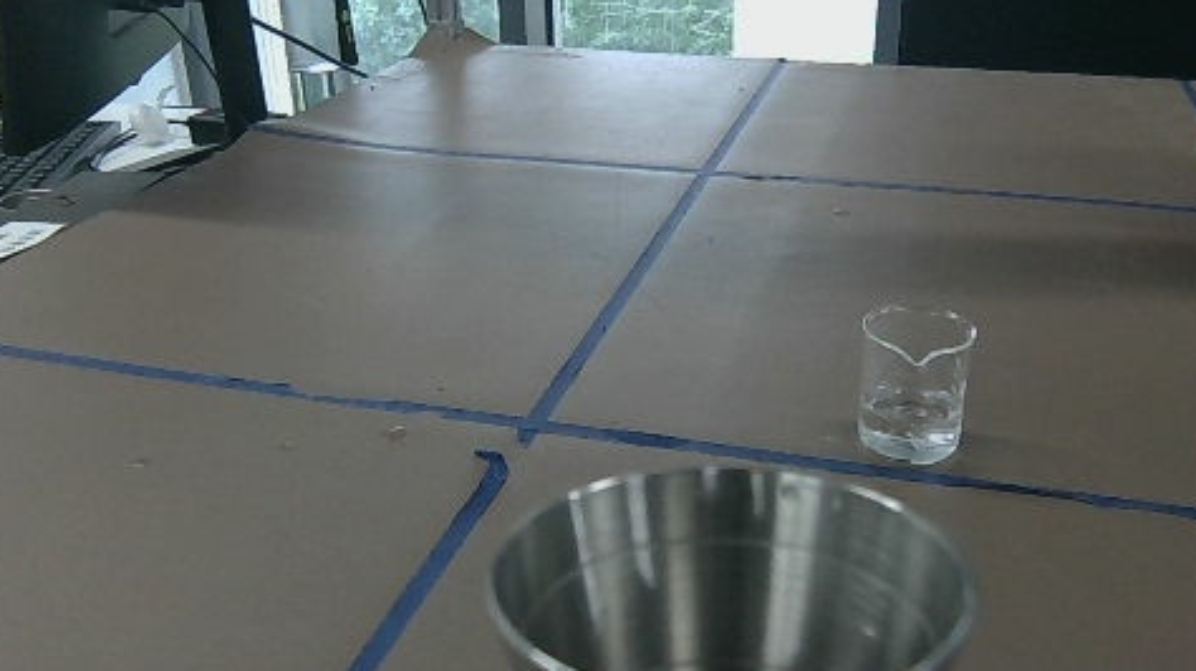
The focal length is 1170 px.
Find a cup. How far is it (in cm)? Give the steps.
Location: (927, 402)
Opposite edges: (861, 378), (964, 391)
Apparent span = sqrt((964 - 861)^2 + (391 - 378)^2) = 104 px
Real span: about 4.5 cm
Depth = focal length * real span / apparent span = 1170 * 4.5 / 104 = 50.6 cm
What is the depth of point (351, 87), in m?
1.166
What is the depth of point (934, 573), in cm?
19.5
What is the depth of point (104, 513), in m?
0.501
